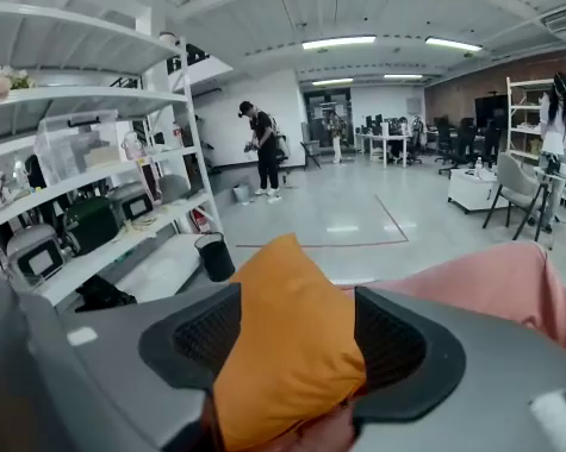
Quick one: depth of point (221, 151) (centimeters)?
486 cm
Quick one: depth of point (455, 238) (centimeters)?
125 cm
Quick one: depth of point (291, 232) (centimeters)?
195 cm
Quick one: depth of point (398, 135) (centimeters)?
319 cm
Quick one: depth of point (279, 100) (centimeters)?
404 cm
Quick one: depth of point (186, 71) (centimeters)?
105 cm
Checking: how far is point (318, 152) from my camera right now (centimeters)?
457 cm
